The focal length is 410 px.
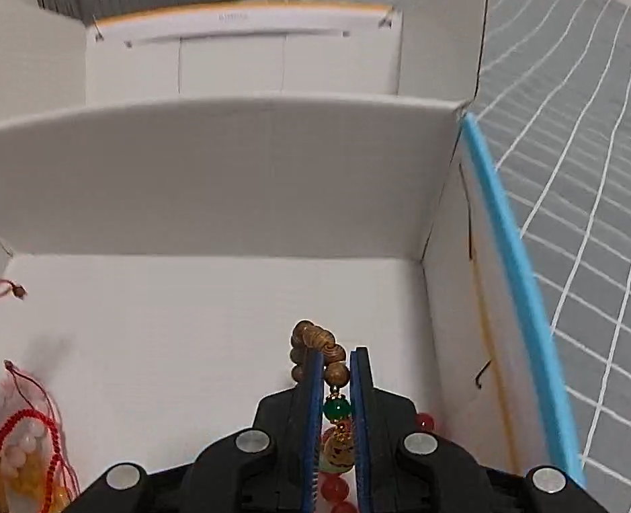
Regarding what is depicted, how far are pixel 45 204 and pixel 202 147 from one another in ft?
0.420

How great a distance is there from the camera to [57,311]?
249 mm

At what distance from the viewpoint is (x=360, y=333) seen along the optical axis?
0.789 feet

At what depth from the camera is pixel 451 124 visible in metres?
0.187

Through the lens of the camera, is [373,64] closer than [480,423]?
No

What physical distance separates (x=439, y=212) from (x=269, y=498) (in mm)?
194

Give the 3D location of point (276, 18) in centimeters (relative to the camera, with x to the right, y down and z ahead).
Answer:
(-4.2, -23.9, 36.8)

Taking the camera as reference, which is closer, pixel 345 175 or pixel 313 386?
pixel 313 386

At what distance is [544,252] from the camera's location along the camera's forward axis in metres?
0.280

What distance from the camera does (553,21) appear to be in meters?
0.622

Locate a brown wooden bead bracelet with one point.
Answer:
(316, 344)

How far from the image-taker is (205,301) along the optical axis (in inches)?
10.05

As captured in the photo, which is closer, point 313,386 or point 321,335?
point 313,386

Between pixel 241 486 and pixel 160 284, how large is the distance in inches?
8.63

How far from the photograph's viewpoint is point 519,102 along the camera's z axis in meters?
0.434

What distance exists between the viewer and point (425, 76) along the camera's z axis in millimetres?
269

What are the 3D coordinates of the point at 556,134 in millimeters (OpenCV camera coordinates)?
(268, -139, 395)

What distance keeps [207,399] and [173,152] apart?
13.6cm
